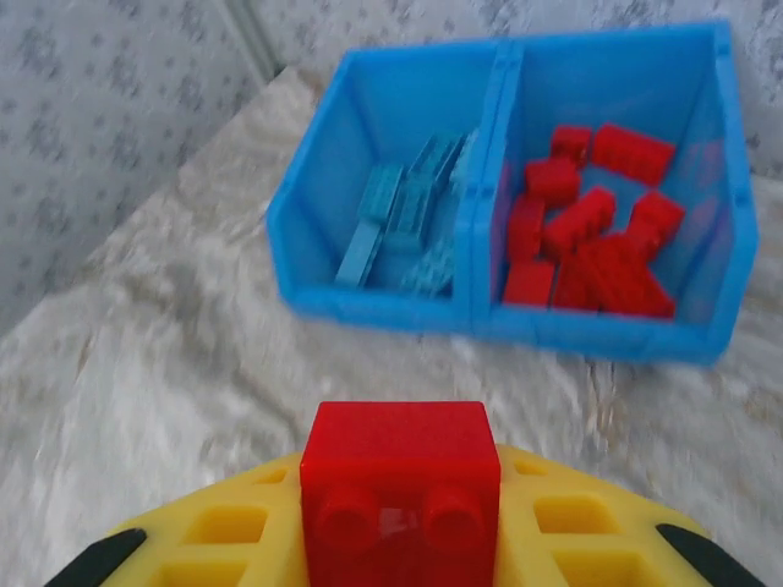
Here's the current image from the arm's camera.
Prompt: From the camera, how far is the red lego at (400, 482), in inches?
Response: about 2.8 in

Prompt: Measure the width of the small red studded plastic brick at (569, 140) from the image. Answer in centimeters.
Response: about 3.1 cm

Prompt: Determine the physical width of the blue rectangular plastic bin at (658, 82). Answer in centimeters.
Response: about 30.2 cm

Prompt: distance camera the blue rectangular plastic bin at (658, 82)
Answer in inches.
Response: about 14.8 in

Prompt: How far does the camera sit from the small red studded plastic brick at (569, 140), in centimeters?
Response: about 42.2 cm

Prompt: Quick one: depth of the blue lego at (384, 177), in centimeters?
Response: about 46.7 cm

